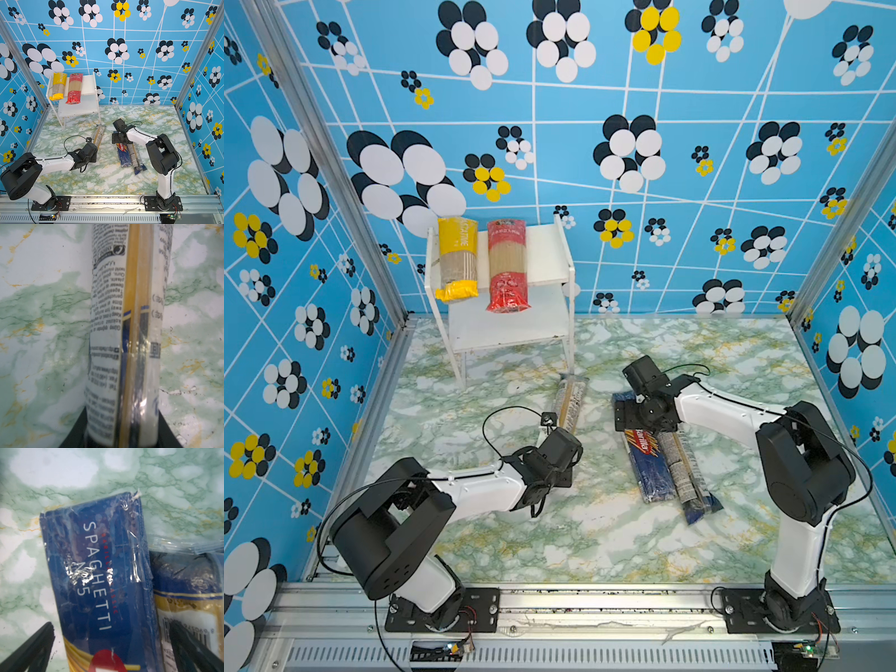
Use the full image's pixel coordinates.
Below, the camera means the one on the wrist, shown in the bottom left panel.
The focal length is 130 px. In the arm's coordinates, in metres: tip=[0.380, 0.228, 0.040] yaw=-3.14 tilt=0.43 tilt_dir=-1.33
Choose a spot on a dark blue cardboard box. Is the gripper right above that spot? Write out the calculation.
Dark blue cardboard box: pixel (107, 574)
Where the gripper would land: (109, 628)
Offset right in the image: about 0.000 m
Offset up in the image: about 0.040 m
Image right, in the arm's axes = (cos(yaw), sin(yaw)) = (cos(-3.14), sin(-3.14)) = (-1.000, -0.002)
Image up, in the arm's axes = (-sin(yaw), cos(yaw)) = (0.002, -1.000)
Move = offset right * image right + offset up * image up = 0.000 * (-1.000, -0.002) + 0.040 * (0.002, -1.000) = (0.000, -0.040) m
New position = tip + move = (0.380, 0.228) + (0.000, -0.040) = (0.380, 0.188) m
Distance to move = sqrt(0.000^2 + (-0.040)^2) = 0.040 m
Lined up (within 0.02 m)? 0.040 >= 0.02, so no
